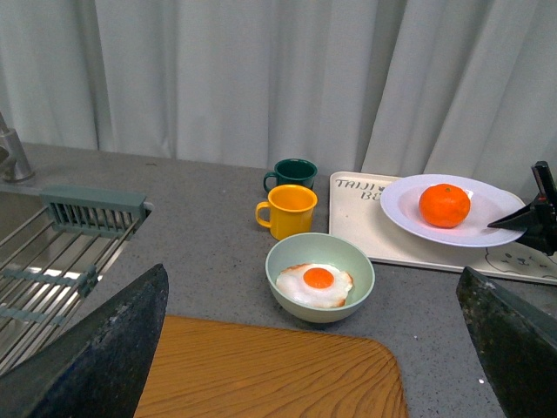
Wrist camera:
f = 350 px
| the plate at column 402, row 208 vs point column 317, row 339 closest | point column 317, row 339 |
| lens-to-sink rack distance | 57.0cm |
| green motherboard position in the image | not in this picture |
